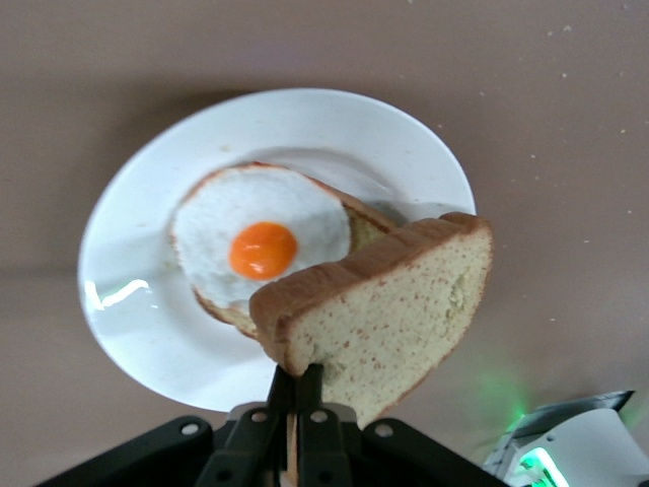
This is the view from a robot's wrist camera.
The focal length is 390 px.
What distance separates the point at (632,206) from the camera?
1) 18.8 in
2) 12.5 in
2) 12.5 in

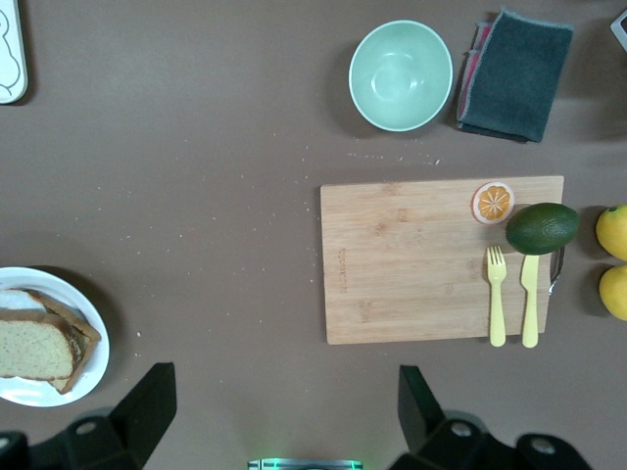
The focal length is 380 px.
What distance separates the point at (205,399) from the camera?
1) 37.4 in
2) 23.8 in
2) 23.8 in

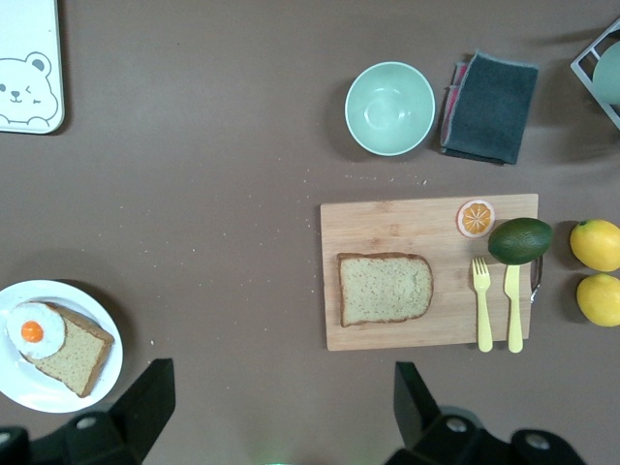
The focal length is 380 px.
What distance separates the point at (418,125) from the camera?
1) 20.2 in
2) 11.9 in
1) 20.2 in

